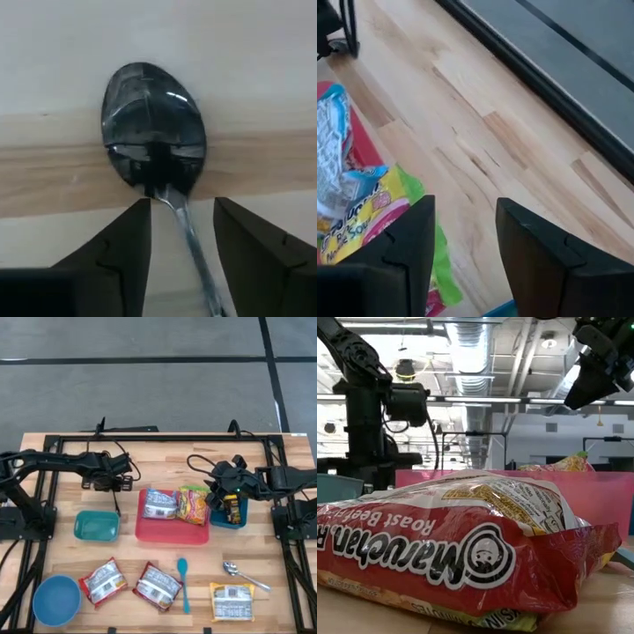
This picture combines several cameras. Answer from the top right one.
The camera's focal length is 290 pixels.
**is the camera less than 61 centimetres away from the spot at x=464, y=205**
yes

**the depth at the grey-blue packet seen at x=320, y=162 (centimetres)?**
Close to 24.3 centimetres.

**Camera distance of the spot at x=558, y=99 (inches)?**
About 16.2 inches.

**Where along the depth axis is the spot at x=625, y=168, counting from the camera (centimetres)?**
Depth: 38.0 centimetres.

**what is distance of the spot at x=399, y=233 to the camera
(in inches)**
It's 2.8 inches away.

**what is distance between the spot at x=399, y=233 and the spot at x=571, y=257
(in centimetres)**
Close to 4.0 centimetres.

